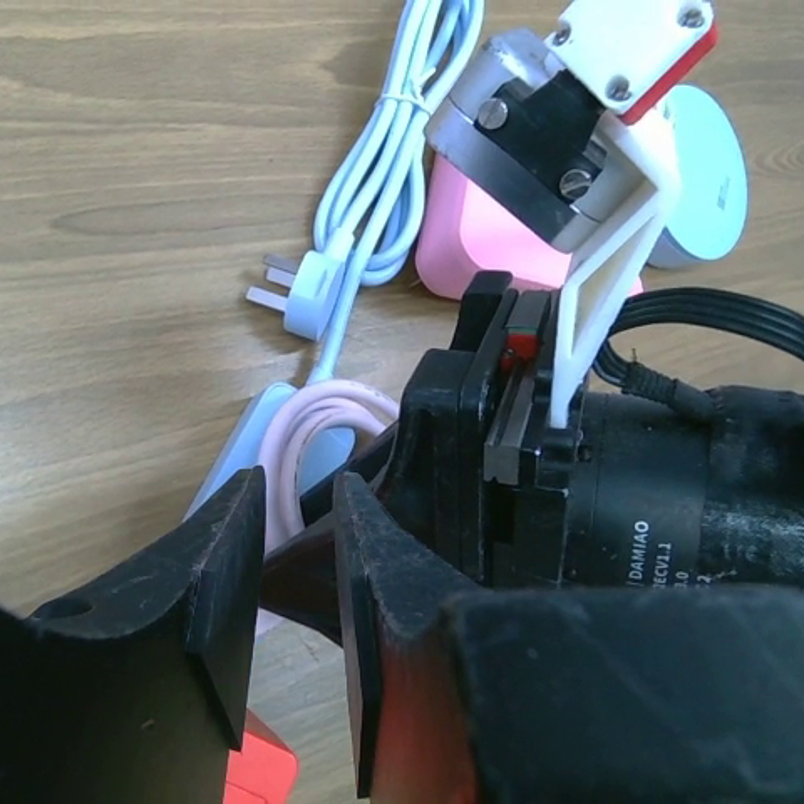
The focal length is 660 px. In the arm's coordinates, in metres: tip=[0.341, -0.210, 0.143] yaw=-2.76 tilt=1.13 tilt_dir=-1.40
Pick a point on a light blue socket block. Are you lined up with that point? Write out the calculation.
Light blue socket block: pixel (329, 451)
Spot straight below the gripper: (185, 509)
Offset right in the image ~ 0.052 m
Offset up in the image ~ 0.023 m
Image right, in the arm's axes = (cos(yaw), sin(yaw)) = (cos(-2.76), sin(-2.76)) = (-0.928, -0.372)
Image up, in the arm's axes = (-sin(yaw), cos(yaw)) = (0.372, -0.928)
Move = offset right * image right + offset up * image up = 0.052 * (-0.928, -0.372) + 0.023 * (0.372, -0.928) = (-0.040, -0.041) m
Goal = tip + move = (0.341, -0.210) + (-0.040, -0.041) = (0.301, -0.251) m
Length of the move = sqrt((-0.040)**2 + (-0.041)**2) = 0.057 m
Lined up (within 0.02 m)? 0.057 >= 0.02, so no
